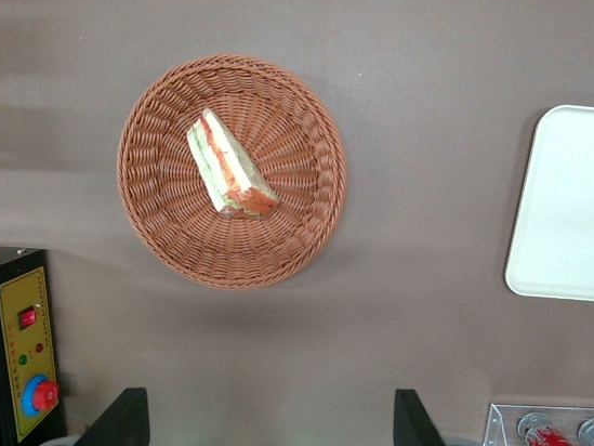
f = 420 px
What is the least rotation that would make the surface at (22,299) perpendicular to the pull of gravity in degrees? 88 degrees
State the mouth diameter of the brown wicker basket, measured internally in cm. 27.3 centimeters
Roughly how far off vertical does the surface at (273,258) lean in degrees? 41 degrees
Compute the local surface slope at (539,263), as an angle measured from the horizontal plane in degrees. 0 degrees
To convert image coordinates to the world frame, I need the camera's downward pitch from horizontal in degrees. 80 degrees
